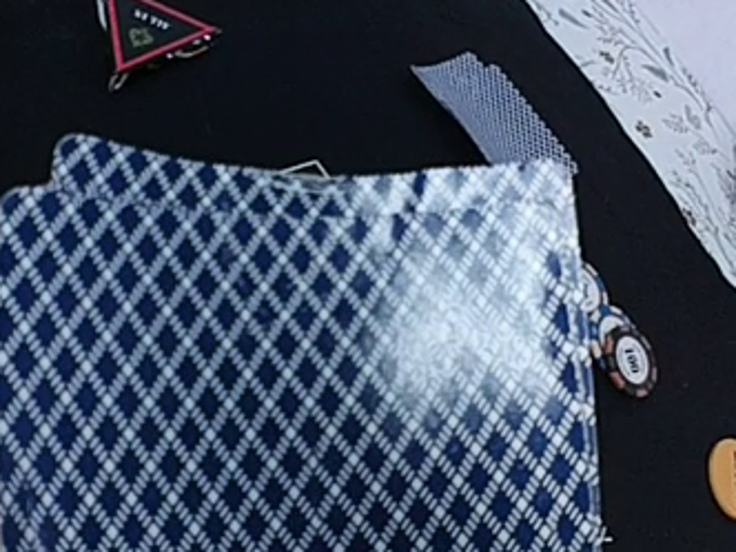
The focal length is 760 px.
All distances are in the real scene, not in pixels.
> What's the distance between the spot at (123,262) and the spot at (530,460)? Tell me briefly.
They're about 4.3 centimetres apart.
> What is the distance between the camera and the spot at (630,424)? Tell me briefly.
Somewhere near 36.6 centimetres.
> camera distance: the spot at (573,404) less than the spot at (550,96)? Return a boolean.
True
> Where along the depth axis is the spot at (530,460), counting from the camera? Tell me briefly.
It's about 7.2 centimetres away.
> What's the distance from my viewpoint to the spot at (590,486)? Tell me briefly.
The depth is 7.2 centimetres.
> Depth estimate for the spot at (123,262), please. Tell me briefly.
Looks like 6.5 centimetres.
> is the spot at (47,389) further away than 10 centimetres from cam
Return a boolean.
False
